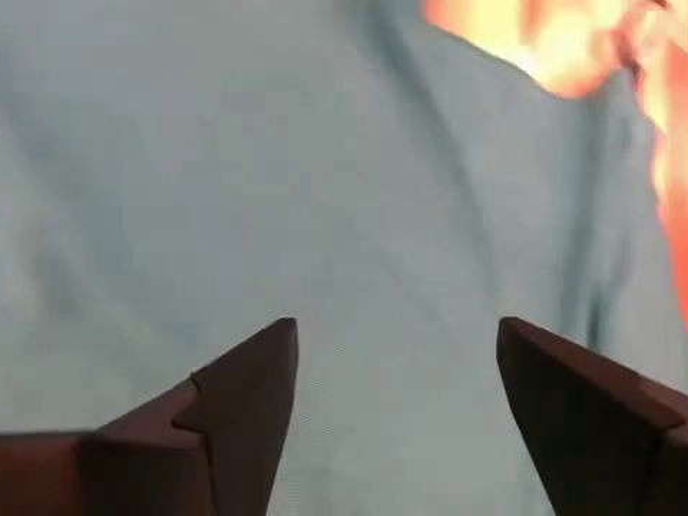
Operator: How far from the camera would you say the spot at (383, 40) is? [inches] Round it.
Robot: 11 inches
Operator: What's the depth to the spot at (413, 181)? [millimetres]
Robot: 278 millimetres
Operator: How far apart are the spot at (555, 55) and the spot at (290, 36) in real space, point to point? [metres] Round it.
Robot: 0.24 metres
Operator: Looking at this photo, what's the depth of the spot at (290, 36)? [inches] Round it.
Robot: 10 inches
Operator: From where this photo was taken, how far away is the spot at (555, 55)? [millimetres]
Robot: 371 millimetres
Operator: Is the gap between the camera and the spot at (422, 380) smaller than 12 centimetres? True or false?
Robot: false
